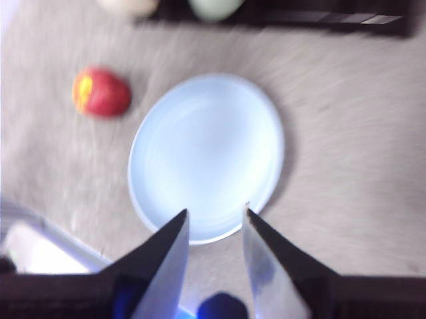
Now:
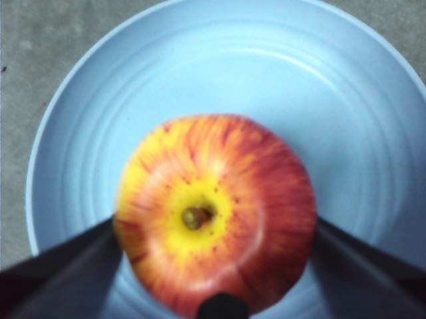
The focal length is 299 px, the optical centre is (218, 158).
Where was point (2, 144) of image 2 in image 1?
[118, 172]
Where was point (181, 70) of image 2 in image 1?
[180, 121]
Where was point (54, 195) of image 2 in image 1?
[140, 186]
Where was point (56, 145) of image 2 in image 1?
[137, 166]
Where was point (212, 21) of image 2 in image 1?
[188, 97]
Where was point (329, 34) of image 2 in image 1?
[234, 89]
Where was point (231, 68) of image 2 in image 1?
[202, 114]
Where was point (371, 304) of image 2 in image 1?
on the gripper
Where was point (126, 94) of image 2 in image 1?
[160, 138]
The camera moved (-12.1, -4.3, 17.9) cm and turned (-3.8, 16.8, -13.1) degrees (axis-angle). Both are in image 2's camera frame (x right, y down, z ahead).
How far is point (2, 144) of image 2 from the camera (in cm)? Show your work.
Match in image 1: (118, 172)
Lens distortion: small
Corrected for the turn = (118, 172) rotated by (3.8, -16.8, 13.1) degrees = (9, 115)
Parallax in y = 115 - 144 = -29 px
Pixels from centre = 115 - 158 = -43 px
Depth = (focal length × move down - pixels from centre × move ahead) / parallax = (299 × (-4.3) - (-43) × 17.9) / (-29) = (-1285.7 - (-769.7)) / (-29) = -516 / (-29) = 17.8 cm
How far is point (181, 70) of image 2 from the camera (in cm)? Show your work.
Match in image 1: (180, 121)
Lens distortion: small
Corrected for the turn = (180, 121) rotated by (3.8, -16.8, 13.1) degrees = (97, 78)
Parallax in x = 97 - 181 = -84 px
Pixels from centre = 97 - 218 = -121 px
Depth = (focal length × move right - pixels from centre × move ahead) / parallax = (299 × (-12.1) - (-121) × 17.9) / (-84) = (-3617.9 - (-2165.9)) / (-84) = -1452 / (-84) = 17.3 cm
